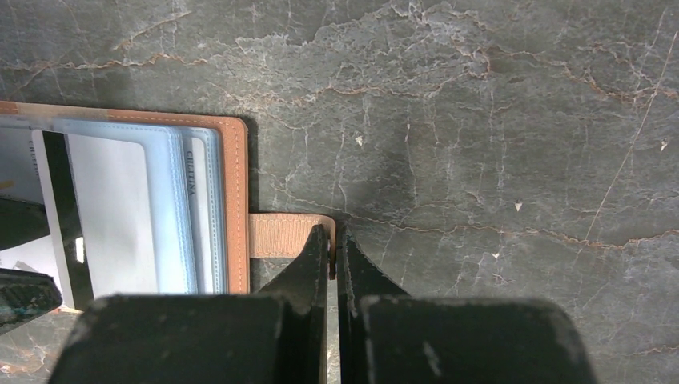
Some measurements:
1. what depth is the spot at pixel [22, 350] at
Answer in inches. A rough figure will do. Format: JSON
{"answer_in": 7}
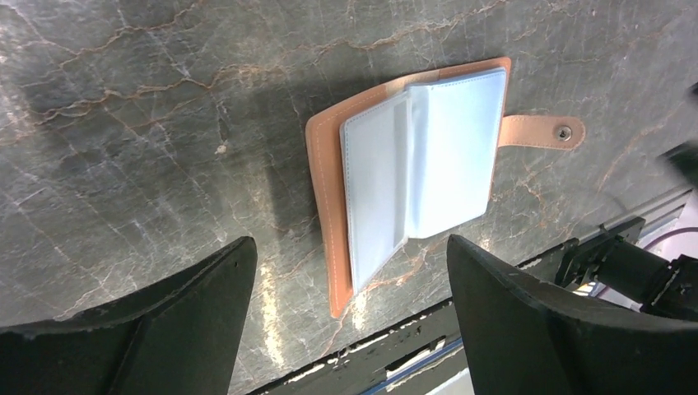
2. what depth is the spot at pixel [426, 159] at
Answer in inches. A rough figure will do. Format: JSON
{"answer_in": 8}
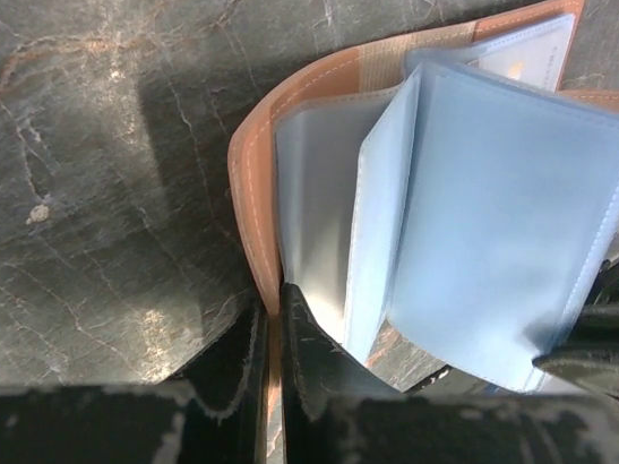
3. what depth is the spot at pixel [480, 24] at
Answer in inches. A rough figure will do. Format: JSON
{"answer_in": 6}
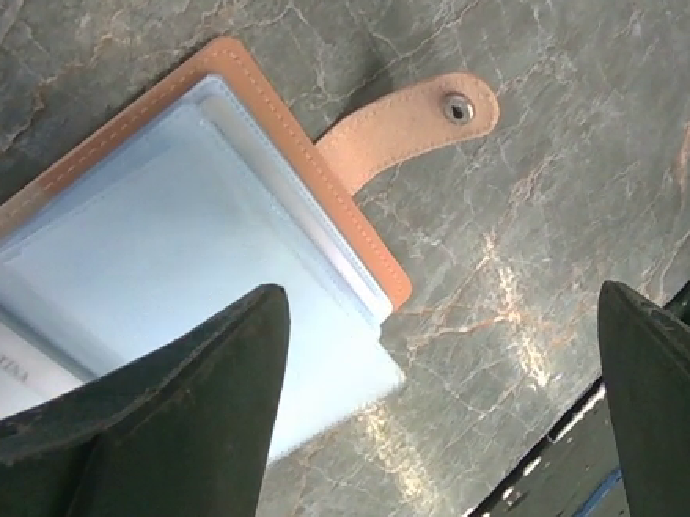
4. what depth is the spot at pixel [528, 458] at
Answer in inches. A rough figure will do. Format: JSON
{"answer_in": 12}
